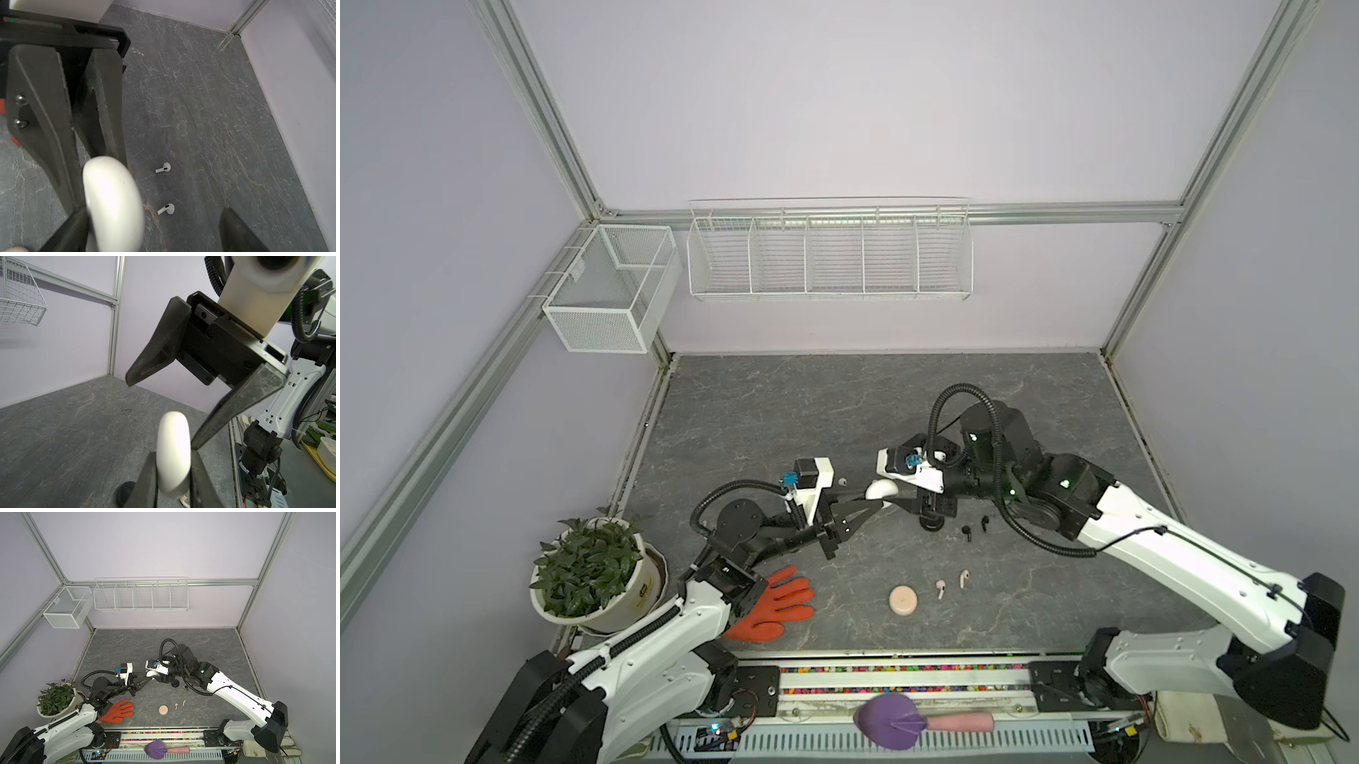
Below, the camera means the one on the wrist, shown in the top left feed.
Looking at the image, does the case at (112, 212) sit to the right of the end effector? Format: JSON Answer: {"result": false}
